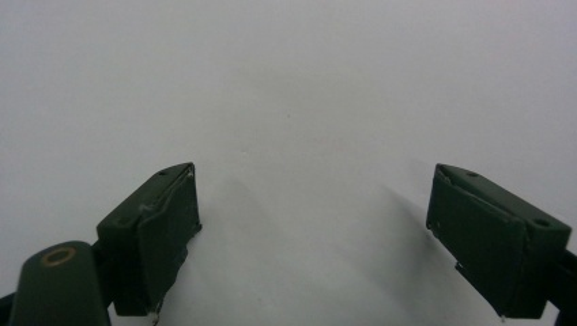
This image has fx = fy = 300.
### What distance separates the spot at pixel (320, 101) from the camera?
Close to 13.4 centimeters.

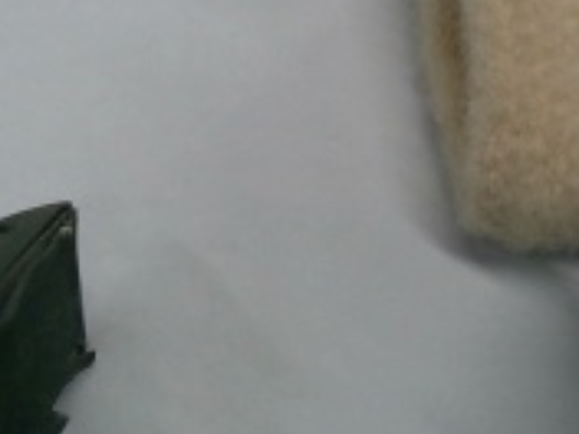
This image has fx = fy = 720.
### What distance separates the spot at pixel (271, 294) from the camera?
Close to 10.8 centimeters.

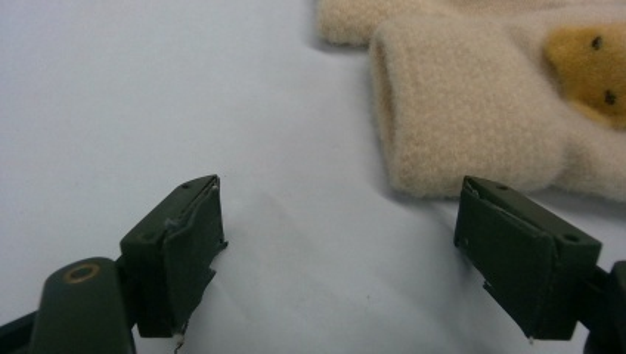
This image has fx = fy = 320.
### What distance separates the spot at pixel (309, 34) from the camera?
Close to 15.4 centimeters.

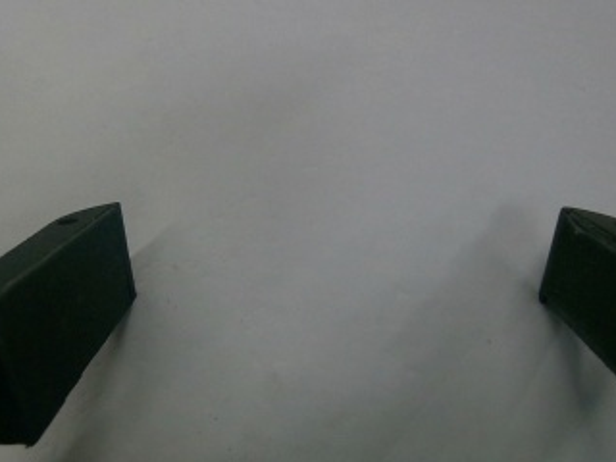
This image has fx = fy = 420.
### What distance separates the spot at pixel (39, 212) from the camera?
Close to 10.4 centimeters.

